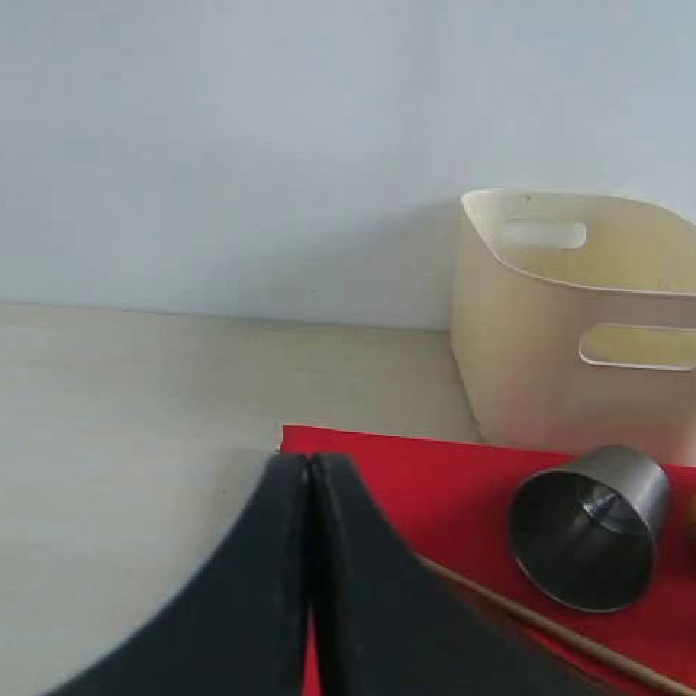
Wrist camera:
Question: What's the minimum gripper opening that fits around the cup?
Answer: 0.076 m

